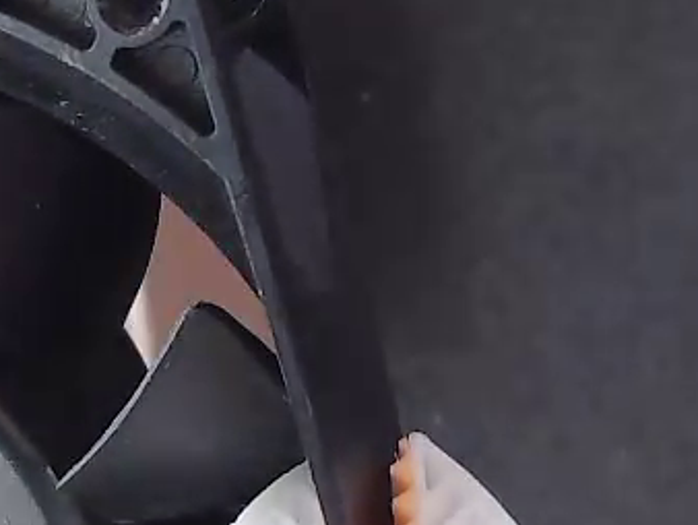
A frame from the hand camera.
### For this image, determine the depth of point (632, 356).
35cm

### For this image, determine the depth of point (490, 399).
37cm

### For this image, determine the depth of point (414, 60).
38cm

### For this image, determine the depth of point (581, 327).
36cm

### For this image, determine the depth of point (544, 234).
36cm

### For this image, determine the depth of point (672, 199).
34cm

